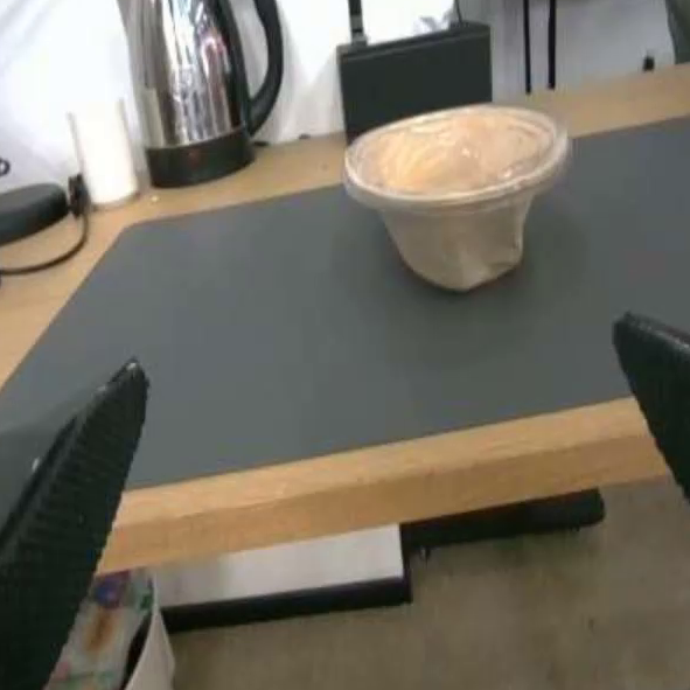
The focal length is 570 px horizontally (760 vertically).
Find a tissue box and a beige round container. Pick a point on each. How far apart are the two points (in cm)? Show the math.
Tissue box: at (420, 74), depth ~ 75.2 cm
Beige round container: at (459, 208), depth ~ 31.7 cm
Gap in the image plane ~ 19.7 cm
Depth gap = 75.2 - 31.7 = 43.5 cm
Distance = sqrt(gap in the image plane**2 + depth gap**2) = sqrt(19.7**2 + 43.5**2) = 47.8 cm
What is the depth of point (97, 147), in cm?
70.9
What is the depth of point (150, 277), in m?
0.50
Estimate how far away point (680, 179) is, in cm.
48.8
